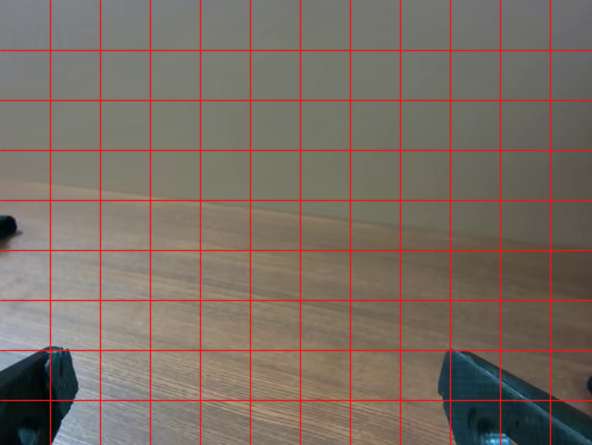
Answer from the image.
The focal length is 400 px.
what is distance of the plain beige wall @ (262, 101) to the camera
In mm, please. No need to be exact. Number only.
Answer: 573
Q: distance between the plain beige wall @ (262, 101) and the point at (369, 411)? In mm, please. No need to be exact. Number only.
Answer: 425
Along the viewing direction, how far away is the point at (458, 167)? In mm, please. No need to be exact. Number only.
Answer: 563
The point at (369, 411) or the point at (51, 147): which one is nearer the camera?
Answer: point at (369, 411)
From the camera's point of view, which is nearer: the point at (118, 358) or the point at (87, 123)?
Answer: point at (118, 358)
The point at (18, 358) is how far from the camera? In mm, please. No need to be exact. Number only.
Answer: 331
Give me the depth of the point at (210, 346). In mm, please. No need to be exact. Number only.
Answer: 363
